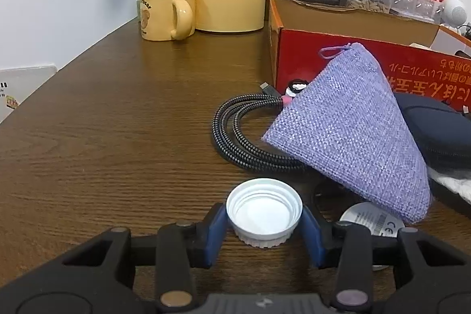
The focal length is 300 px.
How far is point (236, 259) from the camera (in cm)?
15.1
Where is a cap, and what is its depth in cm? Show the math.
Position in the image: (264, 213)
Endpoints: (264, 178), (264, 247)
Size in pixels = 247 - 178 = 69 px
Actual size: about 3.4 cm
Distance = focal length * actual size / size in pixels = 300 * 3.4 / 69 = 14.8 cm
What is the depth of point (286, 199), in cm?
14.4
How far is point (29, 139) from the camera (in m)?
0.219
